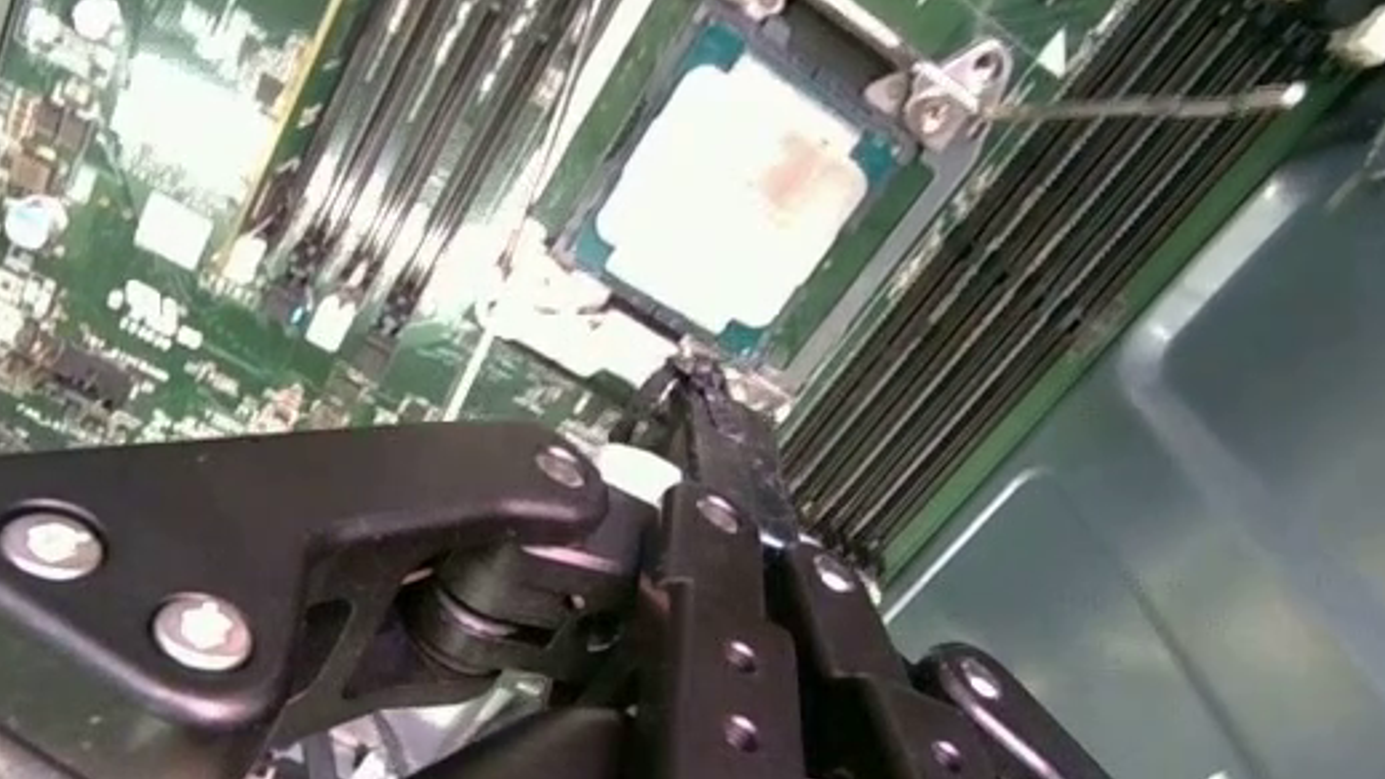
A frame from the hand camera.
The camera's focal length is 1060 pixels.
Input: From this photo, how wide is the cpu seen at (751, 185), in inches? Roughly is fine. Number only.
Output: 2
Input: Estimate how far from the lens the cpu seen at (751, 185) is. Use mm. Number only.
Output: 210
